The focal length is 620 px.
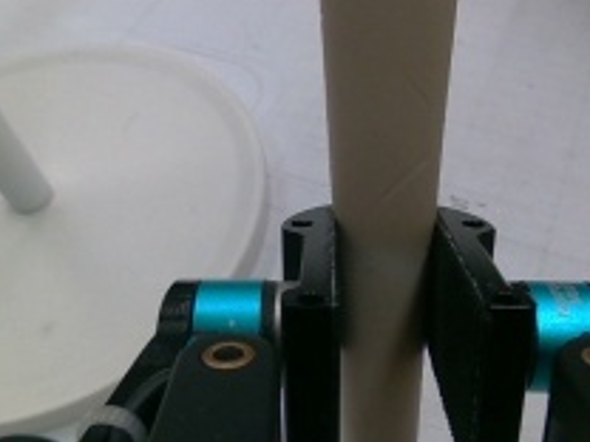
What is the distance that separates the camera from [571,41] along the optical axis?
32.8cm

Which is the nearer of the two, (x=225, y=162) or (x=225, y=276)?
(x=225, y=276)

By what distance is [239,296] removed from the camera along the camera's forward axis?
0.263 ft

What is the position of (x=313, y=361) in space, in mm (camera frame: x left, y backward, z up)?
(-2, -74, -17)

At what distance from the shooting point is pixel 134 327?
23.5 cm

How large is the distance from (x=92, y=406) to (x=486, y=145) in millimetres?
204

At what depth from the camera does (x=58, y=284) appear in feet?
0.82

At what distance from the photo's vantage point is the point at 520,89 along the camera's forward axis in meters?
0.31

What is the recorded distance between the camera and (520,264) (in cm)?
24.9

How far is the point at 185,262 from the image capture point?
0.827 ft

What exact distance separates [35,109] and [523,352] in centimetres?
29.7

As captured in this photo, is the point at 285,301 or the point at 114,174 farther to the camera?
the point at 114,174

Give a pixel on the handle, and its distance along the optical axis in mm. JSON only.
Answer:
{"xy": [390, 72], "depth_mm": 79}

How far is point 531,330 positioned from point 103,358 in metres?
0.19

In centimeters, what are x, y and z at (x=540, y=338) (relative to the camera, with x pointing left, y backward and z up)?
(-2.9, -7.2, -1.4)

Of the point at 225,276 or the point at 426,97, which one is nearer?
the point at 426,97

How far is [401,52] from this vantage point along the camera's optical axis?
7.8 cm

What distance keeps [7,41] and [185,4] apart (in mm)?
106
